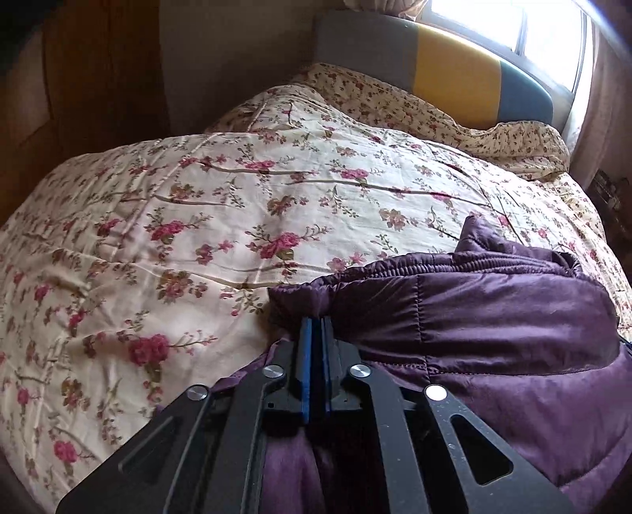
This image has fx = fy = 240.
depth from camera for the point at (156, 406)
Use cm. 9.4 centimetres
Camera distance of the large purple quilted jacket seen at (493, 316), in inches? 4.3 inches
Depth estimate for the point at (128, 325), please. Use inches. 4.8 inches
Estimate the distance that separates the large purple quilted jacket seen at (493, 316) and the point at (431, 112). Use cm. 82.2 centimetres
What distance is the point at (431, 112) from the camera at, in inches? 25.3 inches
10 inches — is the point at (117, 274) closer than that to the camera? Yes
